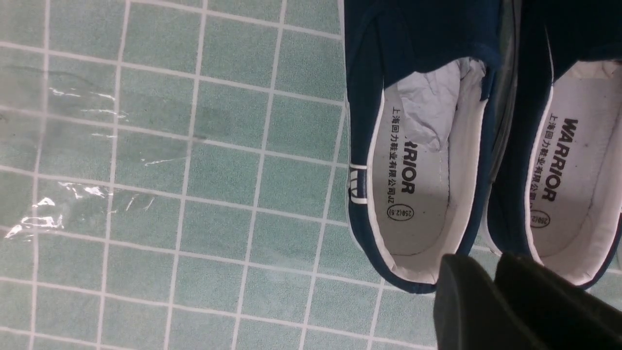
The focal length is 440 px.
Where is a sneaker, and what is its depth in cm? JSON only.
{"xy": [422, 44], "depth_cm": 20.5}
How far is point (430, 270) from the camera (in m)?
0.23
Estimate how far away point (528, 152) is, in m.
0.23
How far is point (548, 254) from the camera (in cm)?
26.4
